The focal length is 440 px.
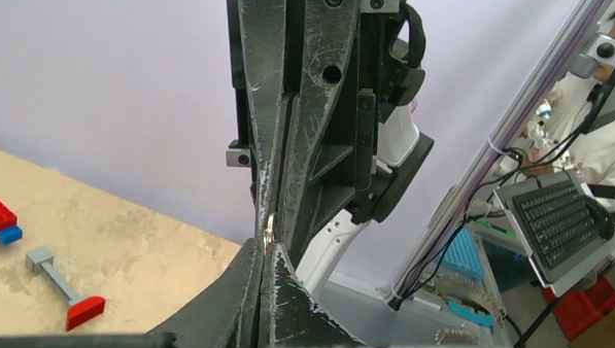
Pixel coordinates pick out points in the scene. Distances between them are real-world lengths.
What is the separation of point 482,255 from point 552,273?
1.994ft

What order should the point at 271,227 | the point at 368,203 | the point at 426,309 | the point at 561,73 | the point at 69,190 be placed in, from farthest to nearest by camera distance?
the point at 426,309 → the point at 69,190 → the point at 561,73 → the point at 368,203 → the point at 271,227

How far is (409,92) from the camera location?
35.0cm

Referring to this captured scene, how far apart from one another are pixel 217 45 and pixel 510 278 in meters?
1.36

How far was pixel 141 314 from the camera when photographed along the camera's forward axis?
734 mm

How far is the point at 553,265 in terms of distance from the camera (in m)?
0.73

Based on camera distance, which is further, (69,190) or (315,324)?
(69,190)

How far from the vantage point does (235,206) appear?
37.87 inches

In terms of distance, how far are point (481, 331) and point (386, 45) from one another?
917 millimetres

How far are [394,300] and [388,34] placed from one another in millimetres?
785

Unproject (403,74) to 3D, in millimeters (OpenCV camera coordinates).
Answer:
(70, -73, 328)

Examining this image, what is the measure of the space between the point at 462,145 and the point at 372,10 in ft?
2.22

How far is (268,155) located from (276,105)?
2.3 cm

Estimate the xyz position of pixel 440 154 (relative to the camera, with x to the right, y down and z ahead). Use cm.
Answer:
(24.8, -3.5, 83.9)

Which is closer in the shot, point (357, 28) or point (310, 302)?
point (310, 302)

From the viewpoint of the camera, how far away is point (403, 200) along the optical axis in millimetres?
899

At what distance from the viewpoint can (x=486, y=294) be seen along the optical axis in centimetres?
116.0

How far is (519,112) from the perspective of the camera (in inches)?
29.93

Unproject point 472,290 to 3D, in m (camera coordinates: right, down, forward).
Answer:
(0.420, 0.299, 1.144)

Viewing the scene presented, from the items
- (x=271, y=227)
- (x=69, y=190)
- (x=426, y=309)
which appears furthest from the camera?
(x=426, y=309)

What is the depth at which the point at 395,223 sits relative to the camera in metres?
0.93

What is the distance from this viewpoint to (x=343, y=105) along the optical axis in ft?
0.67
